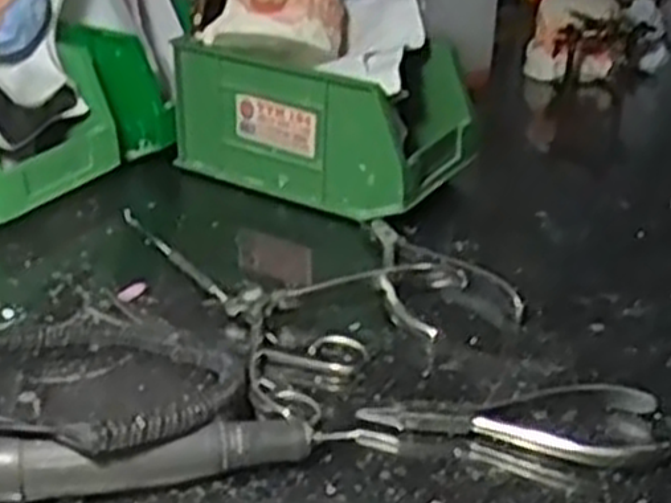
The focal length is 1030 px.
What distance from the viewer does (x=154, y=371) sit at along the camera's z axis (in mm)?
473

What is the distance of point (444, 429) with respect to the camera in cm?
44.0

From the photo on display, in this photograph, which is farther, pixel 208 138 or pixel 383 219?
pixel 208 138

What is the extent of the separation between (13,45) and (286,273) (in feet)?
0.72

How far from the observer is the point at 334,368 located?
480mm

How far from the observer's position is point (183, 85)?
2.141 feet

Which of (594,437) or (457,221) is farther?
(457,221)

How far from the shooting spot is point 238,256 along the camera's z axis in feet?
2.25

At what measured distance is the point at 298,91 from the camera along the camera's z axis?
0.61 m

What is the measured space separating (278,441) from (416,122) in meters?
0.34

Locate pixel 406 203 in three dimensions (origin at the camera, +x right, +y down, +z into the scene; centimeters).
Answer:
(4.1, -2.8, 59.2)

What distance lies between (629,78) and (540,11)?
0.325 feet

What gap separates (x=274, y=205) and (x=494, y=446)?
26.5 cm

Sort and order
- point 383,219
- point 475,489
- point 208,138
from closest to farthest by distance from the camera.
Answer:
1. point 475,489
2. point 383,219
3. point 208,138

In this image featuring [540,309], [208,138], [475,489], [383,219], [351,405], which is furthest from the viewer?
[208,138]

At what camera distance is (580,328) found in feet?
1.71

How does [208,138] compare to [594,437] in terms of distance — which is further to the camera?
[208,138]

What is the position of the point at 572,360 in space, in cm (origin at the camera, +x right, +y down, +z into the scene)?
(11.2, 5.2, 49.3)

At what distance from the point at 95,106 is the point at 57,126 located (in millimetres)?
33

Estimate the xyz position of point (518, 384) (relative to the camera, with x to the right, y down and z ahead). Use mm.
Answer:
(84, 61, 475)

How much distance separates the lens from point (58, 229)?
1.971ft

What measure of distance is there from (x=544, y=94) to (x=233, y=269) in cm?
33.7

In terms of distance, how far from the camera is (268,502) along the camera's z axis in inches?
15.74
